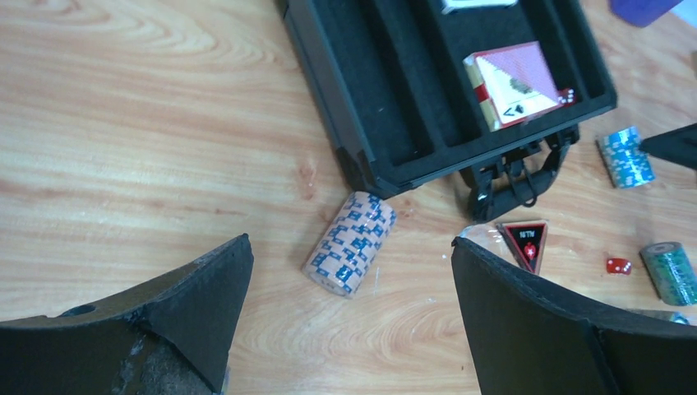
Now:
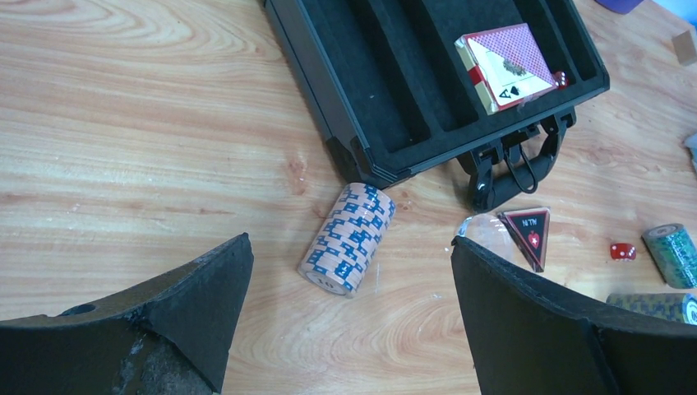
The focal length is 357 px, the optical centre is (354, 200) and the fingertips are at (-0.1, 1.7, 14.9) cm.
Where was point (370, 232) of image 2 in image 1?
[371, 239]
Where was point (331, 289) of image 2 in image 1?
[332, 289]
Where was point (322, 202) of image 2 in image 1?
[328, 207]
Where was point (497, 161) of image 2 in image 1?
[498, 176]
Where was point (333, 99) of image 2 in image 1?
[343, 113]
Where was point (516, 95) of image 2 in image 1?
[520, 114]
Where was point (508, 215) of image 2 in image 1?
[506, 226]
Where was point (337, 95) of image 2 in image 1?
[347, 110]
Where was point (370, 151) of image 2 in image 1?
[375, 164]
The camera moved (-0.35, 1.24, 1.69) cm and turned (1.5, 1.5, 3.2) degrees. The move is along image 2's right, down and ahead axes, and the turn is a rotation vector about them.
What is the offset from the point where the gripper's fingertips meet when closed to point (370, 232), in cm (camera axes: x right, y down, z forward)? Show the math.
Match in image 1: (371, 239)
Lens distortion: small
With the camera's turn undone = (371, 239) rotated by (-1.5, -1.5, -3.2) degrees = (364, 248)
Parallax in y = 248 - 232 = 16 px
Pixels from centre = 248 - 200 = 48 px
Depth = (focal length * move down - pixels from centre * move ahead) / parallax = (357 * 1.24 - 48 * 1.69) / 16 = (442.68 - 81.12) / 16 = 361.56 / 16 = 22.6 cm
Right of the camera = (x - centre x) * depth / focal length = (370 - 354) * 22.6 / 357 = 1.0 cm
Down from the camera = (y - centre y) * depth / focal length = (232 - 200) * 22.6 / 357 = 2.0 cm
Offset = (right, down, depth) - fingertips = (1.0, 2.0, 22.6) - (-0.1, 1.7, 14.9) = (1.1, 0.3, 7.7) cm
Between the fingers? no
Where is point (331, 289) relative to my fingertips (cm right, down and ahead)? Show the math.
Match in image 1: (332, 289)
Lens distortion: small
With the camera's turn undone = (332, 289) rotated by (-1.5, -1.5, -3.2) degrees = (328, 301)
Parallax in y = 301 - 289 = 12 px
Pixels from centre = 301 - 200 = 101 px
Depth = (focal length * move down - pixels from centre * move ahead) / parallax = (357 * 1.24 - 101 * 1.69) / 12 = (442.68 - 170.69) / 12 = 271.99 / 12 = 22.7 cm
Right of the camera = (x - centre x) * depth / focal length = (331 - 354) * 22.7 / 357 = -1.5 cm
Down from the camera = (y - centre y) * depth / focal length = (289 - 200) * 22.7 / 357 = 5.7 cm
Offset = (right, down, depth) - fingertips = (-1.5, 5.7, 22.7) - (-0.1, 1.7, 14.9) = (-1.4, 4.0, 7.8) cm
Between the fingers? no
